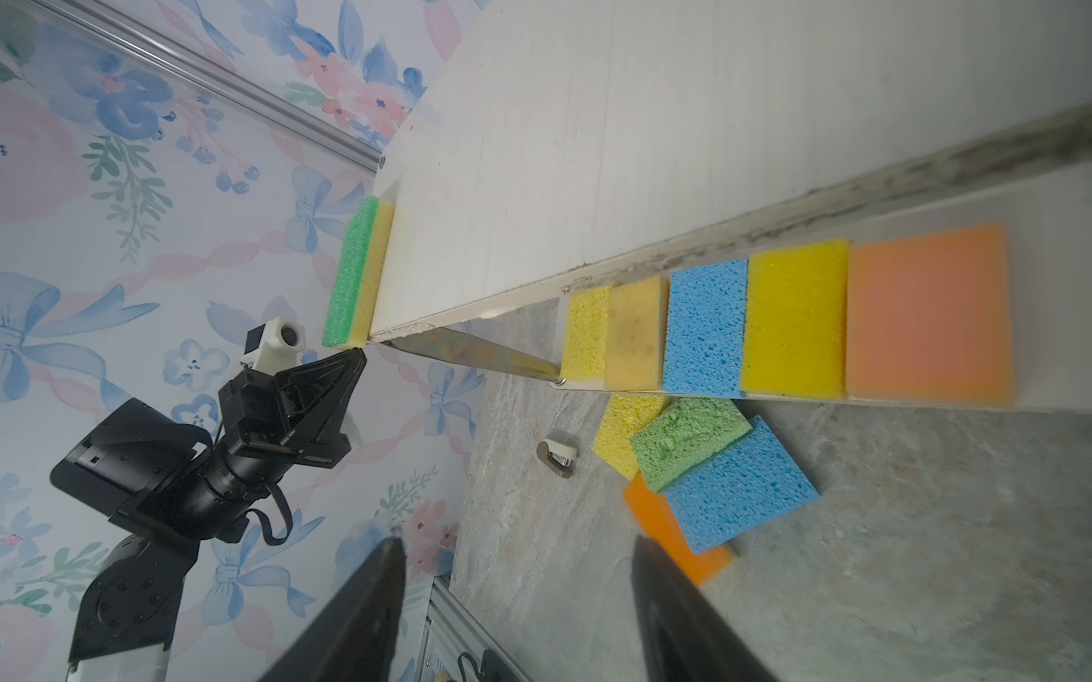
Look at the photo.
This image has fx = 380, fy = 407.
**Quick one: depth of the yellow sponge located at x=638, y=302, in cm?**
roughly 42.8 cm

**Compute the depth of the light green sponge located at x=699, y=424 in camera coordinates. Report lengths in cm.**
roughly 39.3 cm

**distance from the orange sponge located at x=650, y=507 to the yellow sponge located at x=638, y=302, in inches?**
roughly 8.7 in

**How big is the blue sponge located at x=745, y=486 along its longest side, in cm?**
roughly 12.1 cm

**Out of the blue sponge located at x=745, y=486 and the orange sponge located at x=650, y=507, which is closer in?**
the blue sponge

